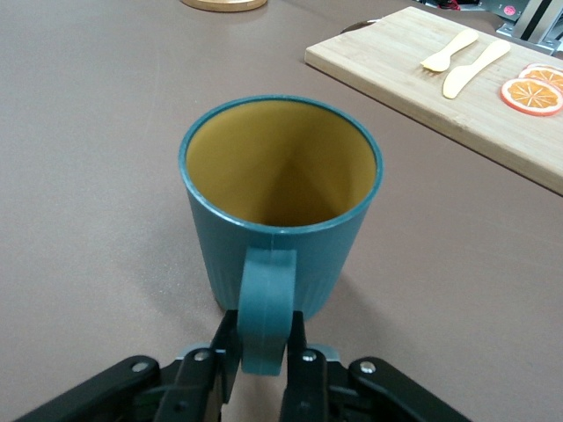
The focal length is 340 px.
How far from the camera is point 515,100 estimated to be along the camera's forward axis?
0.333 metres

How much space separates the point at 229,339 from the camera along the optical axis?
13.7cm

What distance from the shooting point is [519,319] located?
0.665ft

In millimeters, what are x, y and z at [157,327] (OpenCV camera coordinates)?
(-69, 62, 185)

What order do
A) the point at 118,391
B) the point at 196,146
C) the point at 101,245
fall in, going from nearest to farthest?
1. the point at 118,391
2. the point at 196,146
3. the point at 101,245

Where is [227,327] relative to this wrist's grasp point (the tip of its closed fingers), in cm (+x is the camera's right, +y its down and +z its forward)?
(-1.4, -1.5, -2.1)

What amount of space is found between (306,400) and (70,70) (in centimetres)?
40.0

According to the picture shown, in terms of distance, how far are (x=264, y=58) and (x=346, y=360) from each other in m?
0.343

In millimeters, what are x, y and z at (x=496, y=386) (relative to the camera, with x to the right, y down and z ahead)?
(111, 90, 177)

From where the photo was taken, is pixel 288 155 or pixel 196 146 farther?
pixel 288 155

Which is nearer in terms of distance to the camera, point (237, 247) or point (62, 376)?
point (237, 247)

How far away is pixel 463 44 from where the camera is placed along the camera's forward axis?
0.408 meters

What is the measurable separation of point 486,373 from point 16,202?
1.026 feet

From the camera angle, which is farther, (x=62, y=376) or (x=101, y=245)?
(x=101, y=245)

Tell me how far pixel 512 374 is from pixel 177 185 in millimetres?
241

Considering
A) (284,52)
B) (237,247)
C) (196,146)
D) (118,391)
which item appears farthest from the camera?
(284,52)

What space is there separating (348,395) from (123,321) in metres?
0.135

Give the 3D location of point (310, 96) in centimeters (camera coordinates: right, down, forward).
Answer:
(2.6, -12.2, 35.0)

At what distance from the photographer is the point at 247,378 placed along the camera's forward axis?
0.563ft

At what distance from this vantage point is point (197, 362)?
0.115 m

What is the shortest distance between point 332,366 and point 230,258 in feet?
0.177

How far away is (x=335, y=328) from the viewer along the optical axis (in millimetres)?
192

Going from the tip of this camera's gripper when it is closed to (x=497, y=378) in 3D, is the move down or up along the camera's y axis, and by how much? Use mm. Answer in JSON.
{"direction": "down", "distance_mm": 25}

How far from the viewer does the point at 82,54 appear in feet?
1.226

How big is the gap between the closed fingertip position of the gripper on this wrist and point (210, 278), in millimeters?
41

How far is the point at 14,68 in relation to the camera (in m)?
0.347

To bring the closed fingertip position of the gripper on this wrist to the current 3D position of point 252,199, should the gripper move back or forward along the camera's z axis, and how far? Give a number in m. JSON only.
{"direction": "forward", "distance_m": 0.039}
